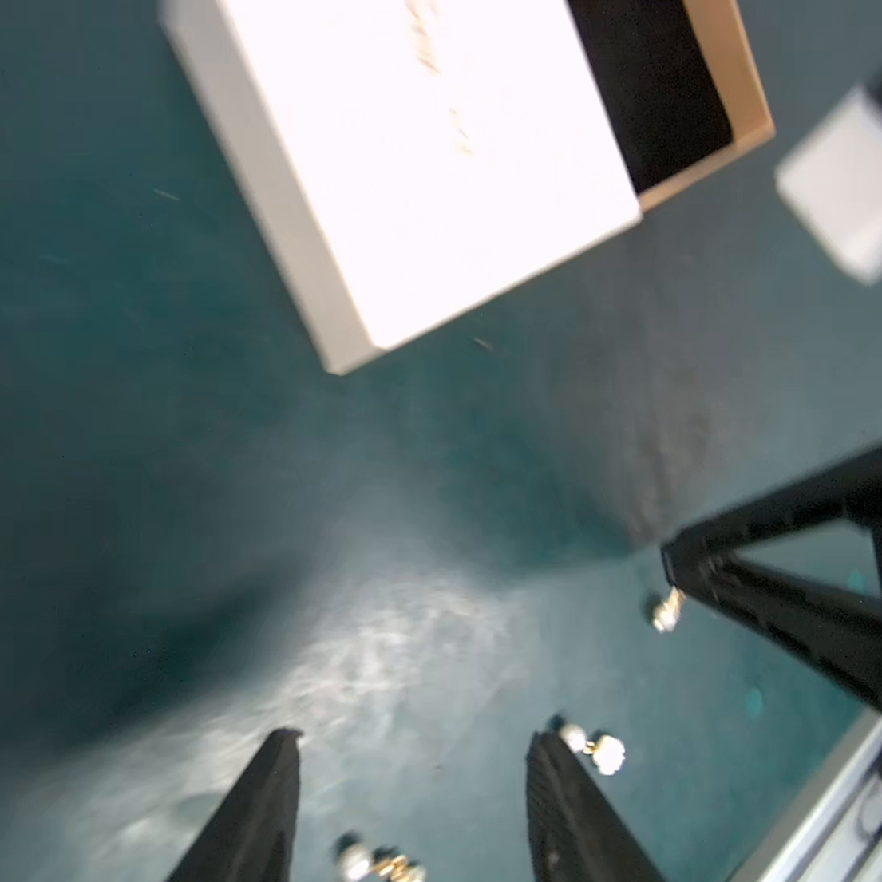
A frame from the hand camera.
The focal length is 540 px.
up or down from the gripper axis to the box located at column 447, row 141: Up.
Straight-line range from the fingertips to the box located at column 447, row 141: 12cm.
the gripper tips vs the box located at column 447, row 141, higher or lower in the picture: Lower.
